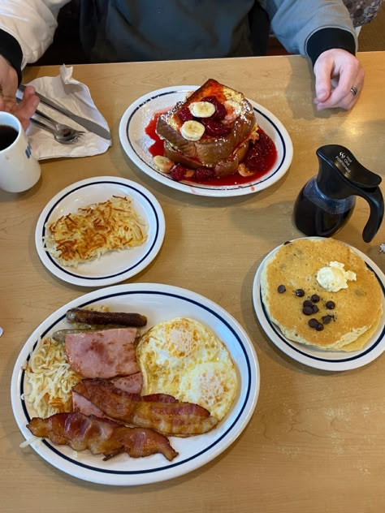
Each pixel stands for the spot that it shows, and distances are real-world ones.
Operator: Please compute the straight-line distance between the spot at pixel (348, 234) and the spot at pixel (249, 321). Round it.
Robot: approx 19 cm
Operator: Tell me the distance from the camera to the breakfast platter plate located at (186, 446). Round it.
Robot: About 68 cm from the camera.
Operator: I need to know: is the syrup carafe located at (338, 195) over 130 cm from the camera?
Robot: no
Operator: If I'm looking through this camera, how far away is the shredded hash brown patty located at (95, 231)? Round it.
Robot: Maybe 82 cm.
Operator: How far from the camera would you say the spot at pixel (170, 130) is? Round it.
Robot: 87 cm from the camera.
